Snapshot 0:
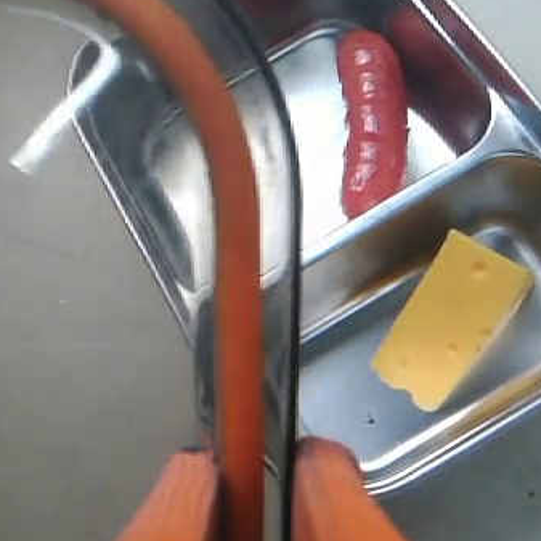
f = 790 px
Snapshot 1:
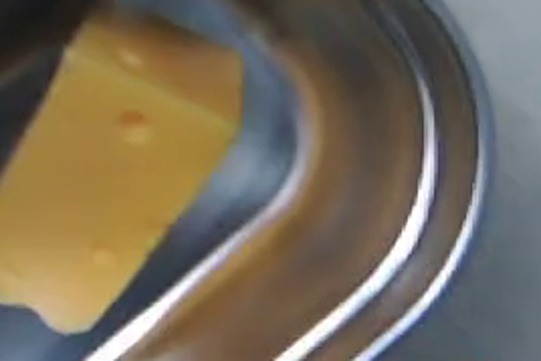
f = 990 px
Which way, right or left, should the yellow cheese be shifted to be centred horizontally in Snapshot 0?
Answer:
left
